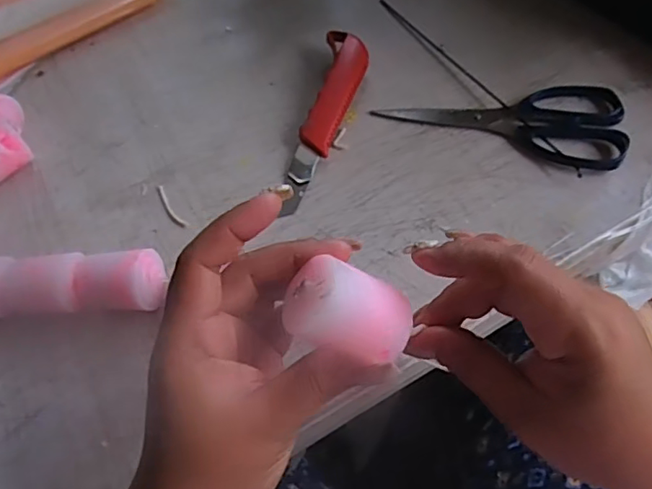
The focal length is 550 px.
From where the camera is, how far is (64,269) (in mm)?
338

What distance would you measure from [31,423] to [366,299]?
9.37 inches

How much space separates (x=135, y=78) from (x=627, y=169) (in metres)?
0.403

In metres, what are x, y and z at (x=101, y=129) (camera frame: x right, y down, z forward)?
(-0.182, -0.093, 0.446)

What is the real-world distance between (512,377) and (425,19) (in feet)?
1.239

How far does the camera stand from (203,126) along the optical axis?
443mm

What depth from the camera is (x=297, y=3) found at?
0.522 meters

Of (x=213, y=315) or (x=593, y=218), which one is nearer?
(x=213, y=315)

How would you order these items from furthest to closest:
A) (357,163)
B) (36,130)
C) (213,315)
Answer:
(36,130) > (357,163) > (213,315)

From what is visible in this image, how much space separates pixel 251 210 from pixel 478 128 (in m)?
0.259

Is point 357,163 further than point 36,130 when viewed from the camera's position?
No

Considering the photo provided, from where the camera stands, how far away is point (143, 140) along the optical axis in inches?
17.24

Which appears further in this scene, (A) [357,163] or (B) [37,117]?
(B) [37,117]

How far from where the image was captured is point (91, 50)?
50.1cm

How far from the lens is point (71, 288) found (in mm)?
340

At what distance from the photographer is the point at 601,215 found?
14.68 inches

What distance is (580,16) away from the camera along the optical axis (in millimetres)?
477

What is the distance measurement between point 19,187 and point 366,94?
0.278 meters

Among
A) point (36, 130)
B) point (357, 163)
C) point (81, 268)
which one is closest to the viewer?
point (81, 268)

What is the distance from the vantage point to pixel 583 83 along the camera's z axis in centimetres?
43.4

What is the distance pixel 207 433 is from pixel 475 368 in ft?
0.360

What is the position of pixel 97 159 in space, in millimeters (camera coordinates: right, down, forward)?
(-178, -66, 428)

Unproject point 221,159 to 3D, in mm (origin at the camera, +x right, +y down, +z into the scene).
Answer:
(-81, -66, 424)
